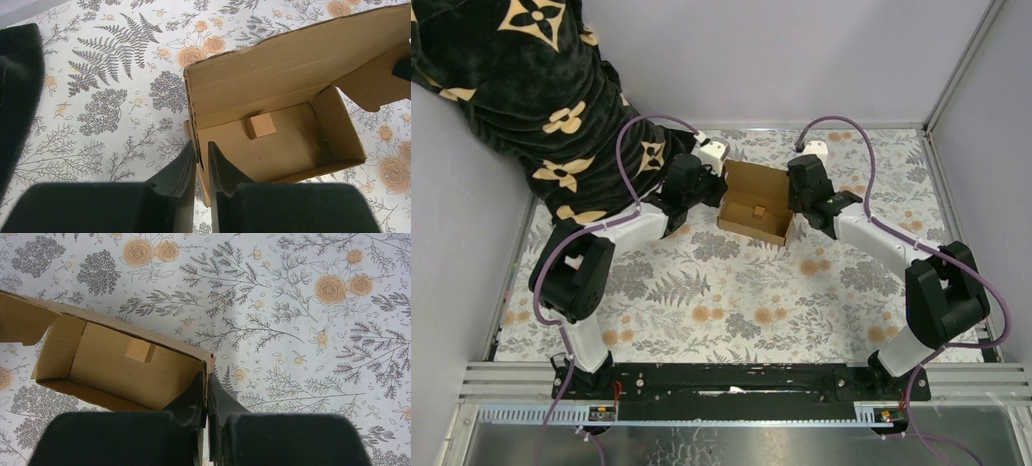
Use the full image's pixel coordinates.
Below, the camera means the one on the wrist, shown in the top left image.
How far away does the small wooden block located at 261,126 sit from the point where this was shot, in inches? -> That's 9.9 in.
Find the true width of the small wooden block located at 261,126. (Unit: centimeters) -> Best guess: 3.3 cm.
